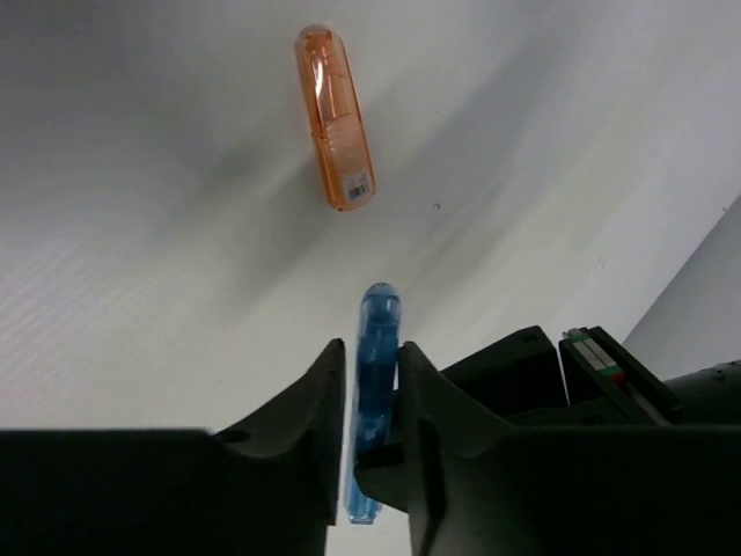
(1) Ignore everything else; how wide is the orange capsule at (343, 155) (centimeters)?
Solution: 2.4 cm.
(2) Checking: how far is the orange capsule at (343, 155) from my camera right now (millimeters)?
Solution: 221 mm.
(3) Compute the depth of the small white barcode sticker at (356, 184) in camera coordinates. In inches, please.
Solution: 9.2 in.
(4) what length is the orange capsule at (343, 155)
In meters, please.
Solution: 0.086 m.
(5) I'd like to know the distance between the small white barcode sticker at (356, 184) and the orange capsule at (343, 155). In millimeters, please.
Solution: 17 mm.
